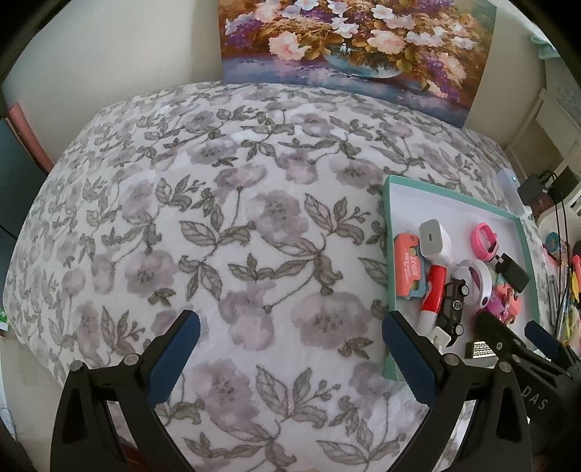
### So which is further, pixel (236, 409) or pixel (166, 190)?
Pixel (166, 190)

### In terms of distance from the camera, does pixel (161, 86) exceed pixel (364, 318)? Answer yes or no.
Yes

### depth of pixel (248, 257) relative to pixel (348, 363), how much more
Roughly 4.3 centimetres

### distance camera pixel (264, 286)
Roughly 22.0 centimetres

